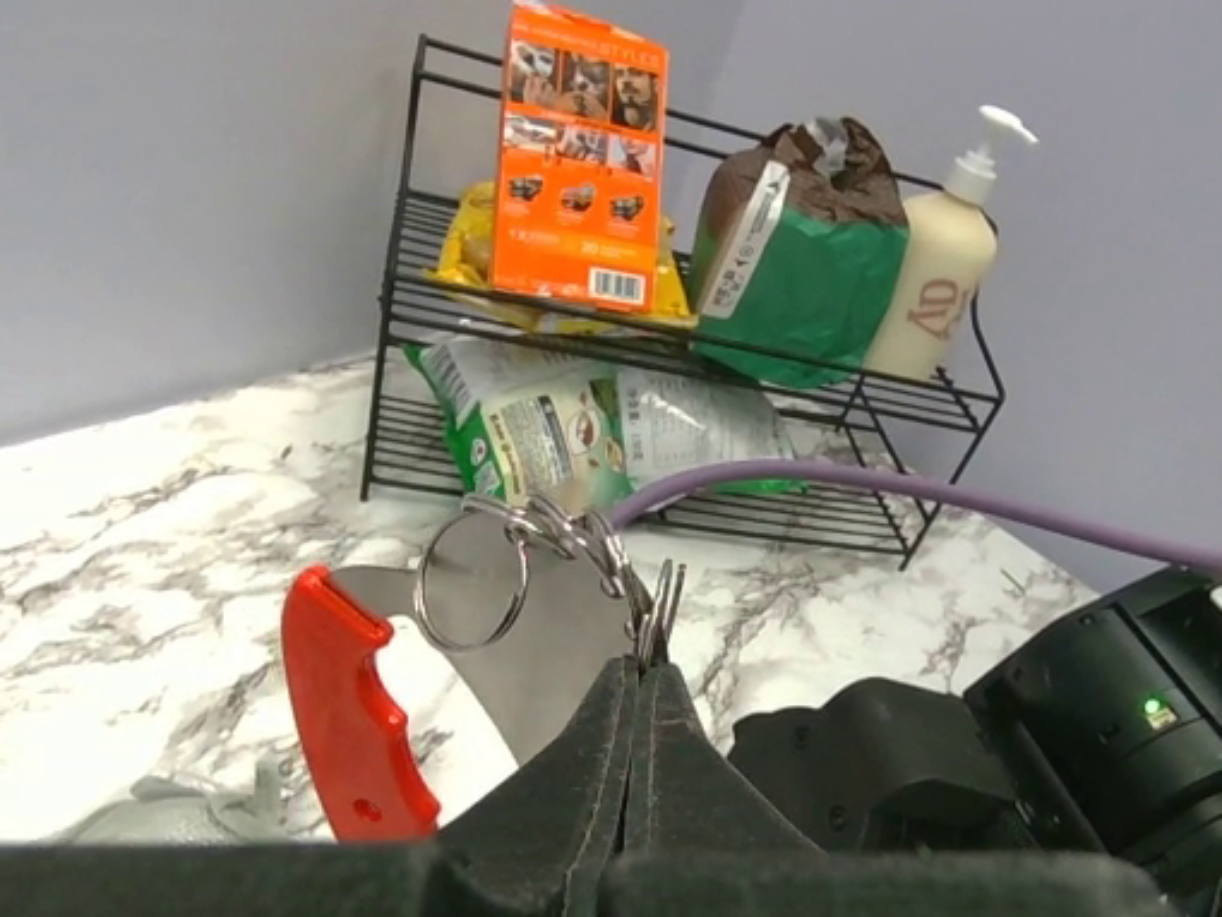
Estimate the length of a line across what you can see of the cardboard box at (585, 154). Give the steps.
Actual span ~ 10.0 cm
Edges: (500, 149), (661, 160)
Span in pixels = sqrt((661 - 500)**2 + (160 - 149)**2) = 161 px
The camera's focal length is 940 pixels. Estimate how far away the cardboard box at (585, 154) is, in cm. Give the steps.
Distance = focal length * actual span / span in pixels = 940 * 10.0 / 161 = 58.4 cm
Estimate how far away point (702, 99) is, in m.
0.915
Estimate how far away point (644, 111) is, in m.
0.588
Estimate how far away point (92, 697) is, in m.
0.470
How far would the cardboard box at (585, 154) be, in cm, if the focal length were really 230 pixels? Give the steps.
Distance = focal length * actual span / span in pixels = 230 * 10.0 / 161 = 14.3 cm
